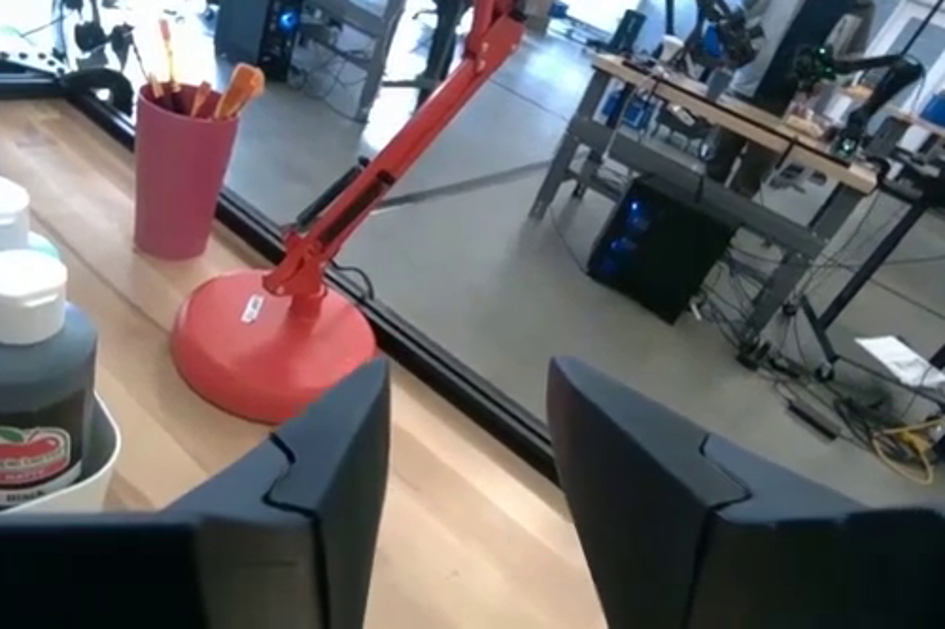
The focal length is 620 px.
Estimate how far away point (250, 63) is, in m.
3.432
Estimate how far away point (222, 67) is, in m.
3.435
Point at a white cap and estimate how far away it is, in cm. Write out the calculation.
Position in the image: (21, 272)
Edge pixels: (19, 250), (19, 344)
Apparent size = 344 - 250 = 94 px
Physical size ~ 3.3 cm
Distance = focal length * physical size / apparent size = 620 * 3.3 / 94 = 21.8 cm
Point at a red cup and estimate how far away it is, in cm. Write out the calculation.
Position in the image: (182, 146)
Edge pixels: (173, 260), (190, 87)
Apparent size = sqrt((190 - 173)**2 + (260 - 87)**2) = 174 px
Physical size ~ 14.2 cm
Distance = focal length * physical size / apparent size = 620 * 14.2 / 174 = 50.6 cm
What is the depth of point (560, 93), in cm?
466.4
